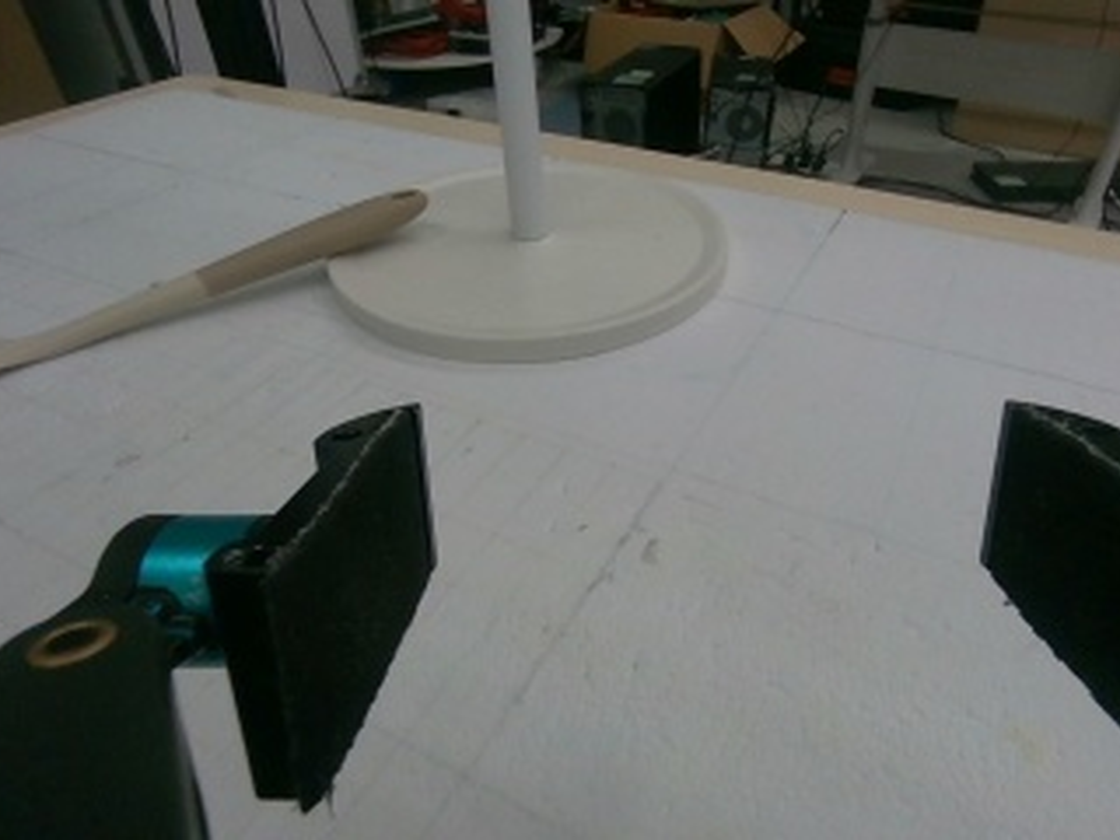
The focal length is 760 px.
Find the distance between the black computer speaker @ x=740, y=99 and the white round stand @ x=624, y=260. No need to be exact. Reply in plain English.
About 1529 millimeters, straight-line.
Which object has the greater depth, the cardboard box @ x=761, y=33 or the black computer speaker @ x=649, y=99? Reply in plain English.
The cardboard box, by depth.
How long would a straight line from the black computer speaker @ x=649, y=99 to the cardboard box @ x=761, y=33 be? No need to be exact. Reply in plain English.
That's roughly 1124 millimeters.
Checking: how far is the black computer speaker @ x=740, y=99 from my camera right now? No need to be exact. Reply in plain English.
Close to 1739 millimeters.
